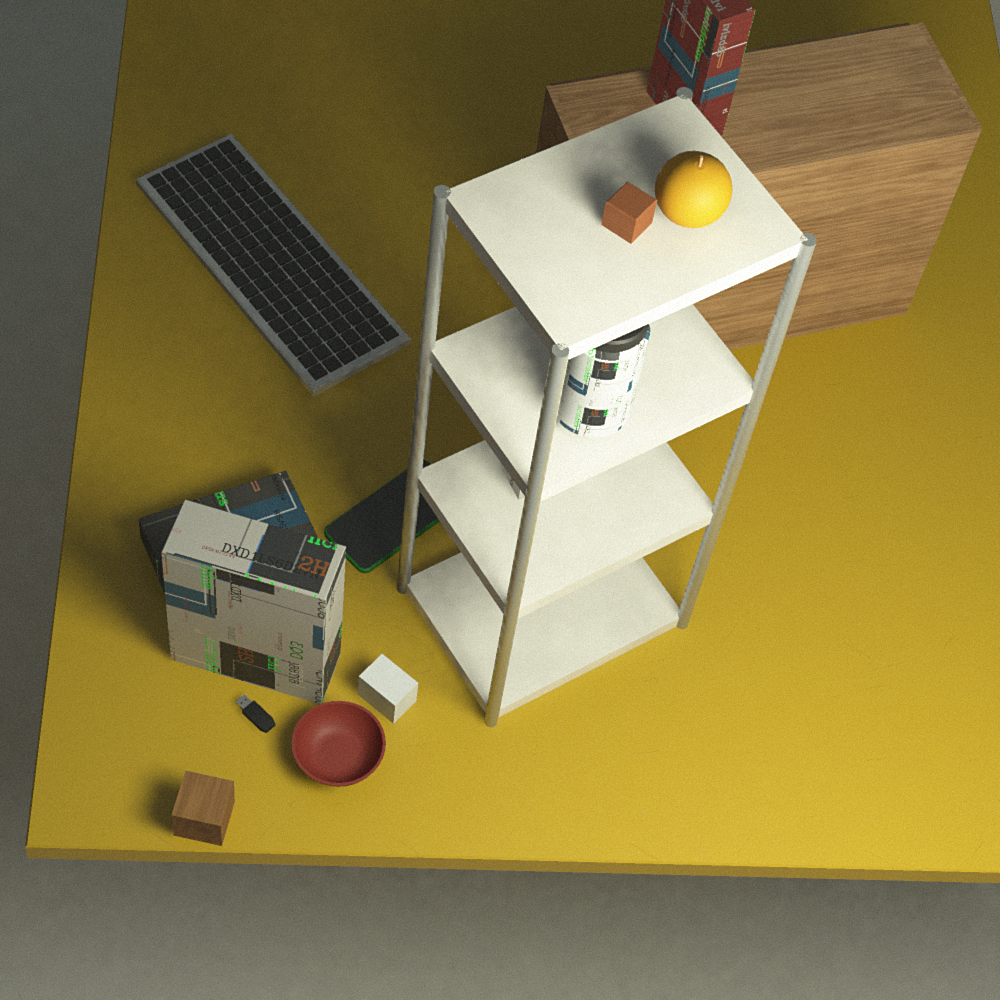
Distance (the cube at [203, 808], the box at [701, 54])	2.8 feet
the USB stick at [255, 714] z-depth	6.8 feet
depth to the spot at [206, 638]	6.7 feet
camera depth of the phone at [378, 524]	7.2 feet
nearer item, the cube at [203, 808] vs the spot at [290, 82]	the cube at [203, 808]
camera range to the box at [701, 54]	6.6 feet
